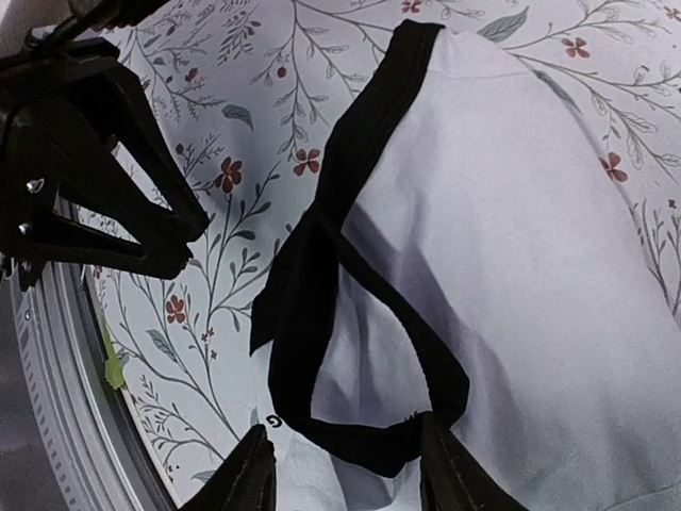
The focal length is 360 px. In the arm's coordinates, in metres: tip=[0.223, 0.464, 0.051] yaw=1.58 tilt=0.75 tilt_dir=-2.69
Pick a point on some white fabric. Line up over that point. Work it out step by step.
White fabric: at (491, 213)
Where the gripper would land: (360, 429)
Offset right in the image ≈ 0.045 m
Offset up in the image ≈ 0.069 m
Image right, in the arm's axes = (cos(yaw), sin(yaw)) = (cos(1.58), sin(1.58)) = (-0.009, 1.000)
Image up, in the arm's axes = (-sin(yaw), cos(yaw)) = (-1.000, -0.009)
Move = offset right · image right + offset up · image up = 0.045 · (-0.009, 1.000) + 0.069 · (-1.000, -0.009) = (-0.069, 0.044) m
New position = tip + move = (0.223, 0.464) + (-0.069, 0.044) = (0.154, 0.508) m
Length of the move = √((-0.069)² + 0.044²) = 0.082 m
Lined up already (within 0.02 m)? 0.082 ≥ 0.02, so no
